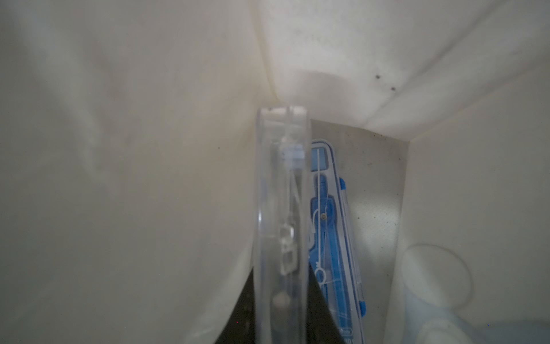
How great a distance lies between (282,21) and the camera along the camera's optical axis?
6.0 centimetres

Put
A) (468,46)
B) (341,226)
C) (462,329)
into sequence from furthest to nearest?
(341,226)
(462,329)
(468,46)

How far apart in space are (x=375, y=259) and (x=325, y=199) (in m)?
0.060

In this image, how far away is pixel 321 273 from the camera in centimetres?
14.7

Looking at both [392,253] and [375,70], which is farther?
[392,253]

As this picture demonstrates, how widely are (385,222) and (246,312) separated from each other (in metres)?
0.134

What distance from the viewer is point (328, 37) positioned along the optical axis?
0.208 feet

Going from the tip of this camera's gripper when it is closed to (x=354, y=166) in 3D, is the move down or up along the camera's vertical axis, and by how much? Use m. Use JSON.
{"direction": "up", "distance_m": 0.051}

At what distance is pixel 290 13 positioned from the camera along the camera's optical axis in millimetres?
58

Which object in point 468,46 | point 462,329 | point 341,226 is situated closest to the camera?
point 468,46

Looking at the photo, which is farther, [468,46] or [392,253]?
[392,253]

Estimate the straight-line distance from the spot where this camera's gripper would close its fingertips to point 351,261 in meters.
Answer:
0.077

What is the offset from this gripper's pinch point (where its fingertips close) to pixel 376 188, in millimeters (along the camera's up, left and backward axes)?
(34, -82, -68)

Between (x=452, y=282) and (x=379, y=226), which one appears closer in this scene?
(x=452, y=282)

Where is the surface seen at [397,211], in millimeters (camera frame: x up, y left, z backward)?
(-34, -98, -160)

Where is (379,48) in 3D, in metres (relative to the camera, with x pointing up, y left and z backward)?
(0.035, -0.032, -0.062)

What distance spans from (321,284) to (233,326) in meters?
0.099

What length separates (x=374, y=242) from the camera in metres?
0.157

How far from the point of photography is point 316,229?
0.151 m

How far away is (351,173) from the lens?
166mm

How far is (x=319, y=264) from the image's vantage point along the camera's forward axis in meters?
0.147

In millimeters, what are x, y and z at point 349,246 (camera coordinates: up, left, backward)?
(-57, -54, -148)

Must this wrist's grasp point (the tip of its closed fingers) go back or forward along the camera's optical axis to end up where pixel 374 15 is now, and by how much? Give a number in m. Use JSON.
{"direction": "back", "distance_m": 0.044}

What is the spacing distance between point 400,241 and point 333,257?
2.14 inches

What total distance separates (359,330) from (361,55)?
0.543ft

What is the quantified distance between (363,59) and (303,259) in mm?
67

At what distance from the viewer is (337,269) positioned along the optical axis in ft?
0.479
